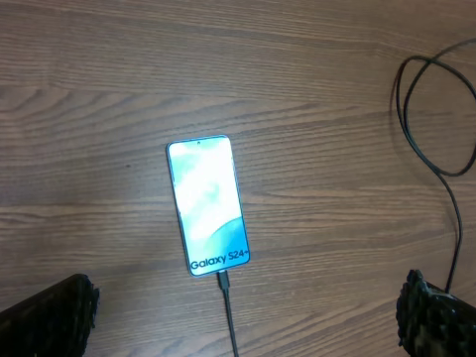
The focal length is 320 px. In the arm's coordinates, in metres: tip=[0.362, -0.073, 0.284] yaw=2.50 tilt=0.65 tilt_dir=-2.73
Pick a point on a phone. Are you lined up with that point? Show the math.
Phone: pixel (201, 157)
Spot straight below the gripper: (161, 231)
Offset right in the image ≈ 0.043 m
Offset up in the image ≈ 0.087 m
Image right, in the arm's axes = (cos(yaw), sin(yaw)) = (cos(2.50), sin(2.50)) = (-0.801, 0.598)
Image up, in the arm's axes = (-sin(yaw), cos(yaw)) = (-0.598, -0.801)
Move = offset right × image right + offset up × image up = 0.043 × (-0.801, 0.598) + 0.087 × (-0.598, -0.801) = (-0.086, -0.044) m
New position = tip + move = (0.362, -0.073) + (-0.086, -0.044) = (0.276, -0.117) m
Length of the move = √((-0.086)² + (-0.044)²) = 0.097 m
Lined up (within 0.02 m)? 0.097 ≥ 0.02, so no
